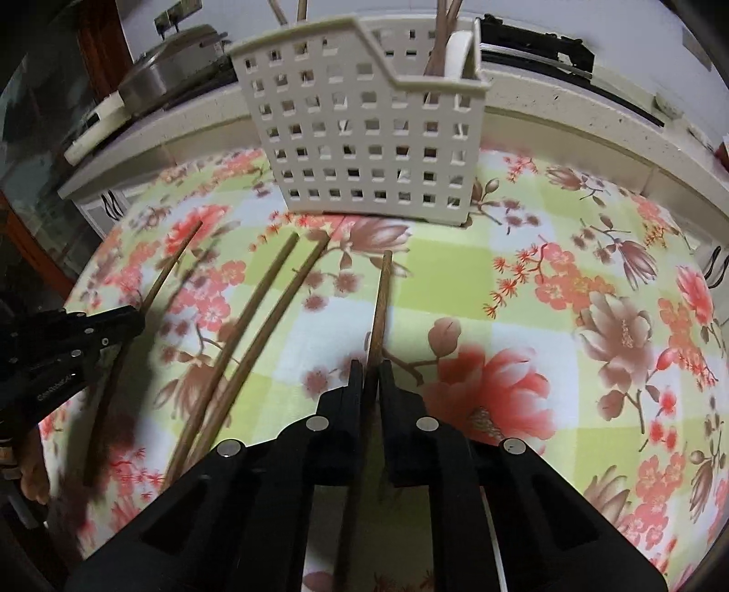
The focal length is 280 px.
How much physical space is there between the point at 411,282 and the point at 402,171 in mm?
72

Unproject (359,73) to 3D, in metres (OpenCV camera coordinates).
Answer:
(-0.003, -0.120, 0.111)

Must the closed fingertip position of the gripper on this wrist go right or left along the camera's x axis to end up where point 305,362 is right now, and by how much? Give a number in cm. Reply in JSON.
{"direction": "left", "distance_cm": 3.5}

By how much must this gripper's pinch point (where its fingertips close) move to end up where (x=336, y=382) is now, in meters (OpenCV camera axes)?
(-0.016, 0.005, 0.012)

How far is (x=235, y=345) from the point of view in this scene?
15.9cm

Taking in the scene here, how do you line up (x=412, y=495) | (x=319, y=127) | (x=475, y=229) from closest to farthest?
(x=412, y=495), (x=319, y=127), (x=475, y=229)

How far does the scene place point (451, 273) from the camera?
0.17 metres

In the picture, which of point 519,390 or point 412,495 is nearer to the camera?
point 412,495

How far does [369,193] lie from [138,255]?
265mm

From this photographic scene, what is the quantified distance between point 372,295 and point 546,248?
0.13m

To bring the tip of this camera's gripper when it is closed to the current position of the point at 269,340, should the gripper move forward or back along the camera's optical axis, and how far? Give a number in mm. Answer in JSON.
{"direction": "forward", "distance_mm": 30}

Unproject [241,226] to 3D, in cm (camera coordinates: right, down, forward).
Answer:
(-11.0, -6.7, 22.5)

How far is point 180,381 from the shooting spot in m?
0.15

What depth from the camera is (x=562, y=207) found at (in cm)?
19.8

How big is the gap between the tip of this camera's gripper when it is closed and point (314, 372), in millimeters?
33

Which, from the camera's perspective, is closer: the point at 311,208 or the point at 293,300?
the point at 293,300

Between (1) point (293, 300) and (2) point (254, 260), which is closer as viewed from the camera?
(1) point (293, 300)

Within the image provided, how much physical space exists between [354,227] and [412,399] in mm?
145

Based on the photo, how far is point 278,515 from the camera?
44 millimetres

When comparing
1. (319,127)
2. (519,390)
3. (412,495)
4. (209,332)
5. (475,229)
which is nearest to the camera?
(412,495)

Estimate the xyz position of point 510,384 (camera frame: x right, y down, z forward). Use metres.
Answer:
(0.076, 0.043, 0.128)

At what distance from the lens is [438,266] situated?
17.5cm

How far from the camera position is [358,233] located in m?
0.20

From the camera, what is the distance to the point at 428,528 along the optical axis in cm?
9.5

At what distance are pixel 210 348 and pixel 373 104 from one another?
17.8 centimetres

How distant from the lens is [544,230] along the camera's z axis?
0.604 feet

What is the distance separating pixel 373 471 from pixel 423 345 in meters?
0.07
